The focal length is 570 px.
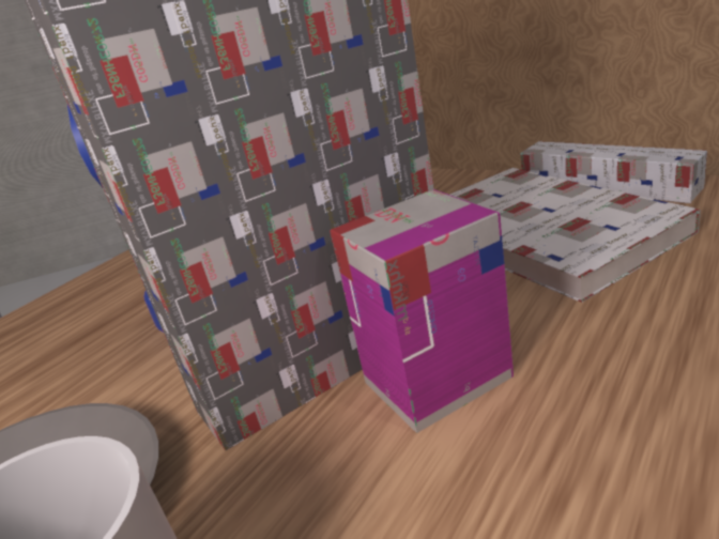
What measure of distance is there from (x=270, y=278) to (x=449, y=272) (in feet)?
0.358

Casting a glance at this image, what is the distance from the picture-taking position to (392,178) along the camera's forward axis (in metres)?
0.377

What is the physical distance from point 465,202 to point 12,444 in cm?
33.8

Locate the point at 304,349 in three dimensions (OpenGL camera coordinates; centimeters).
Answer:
(-3.6, -5.2, -37.6)

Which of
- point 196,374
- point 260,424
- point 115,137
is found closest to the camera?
point 115,137

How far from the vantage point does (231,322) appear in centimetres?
34.0

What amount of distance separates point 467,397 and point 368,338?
0.237ft

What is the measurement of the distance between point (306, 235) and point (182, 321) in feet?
0.290

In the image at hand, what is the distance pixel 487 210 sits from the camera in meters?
0.324

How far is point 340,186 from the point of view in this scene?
1.168ft

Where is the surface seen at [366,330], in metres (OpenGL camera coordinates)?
(0.004, -0.038, -0.354)

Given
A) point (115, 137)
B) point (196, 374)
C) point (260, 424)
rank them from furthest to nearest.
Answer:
point (260, 424)
point (196, 374)
point (115, 137)

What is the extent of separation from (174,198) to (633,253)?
0.353 metres

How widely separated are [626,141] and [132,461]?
793 mm

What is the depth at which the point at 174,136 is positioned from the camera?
0.292 m

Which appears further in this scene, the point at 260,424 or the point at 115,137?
the point at 260,424

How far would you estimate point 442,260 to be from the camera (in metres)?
0.310

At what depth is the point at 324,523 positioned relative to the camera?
30.1cm

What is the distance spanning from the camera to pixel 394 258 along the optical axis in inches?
11.57

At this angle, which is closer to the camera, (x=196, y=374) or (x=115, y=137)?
(x=115, y=137)

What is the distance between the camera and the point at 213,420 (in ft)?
1.157

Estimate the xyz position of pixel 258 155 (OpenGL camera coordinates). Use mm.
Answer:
(-56, 64, -320)
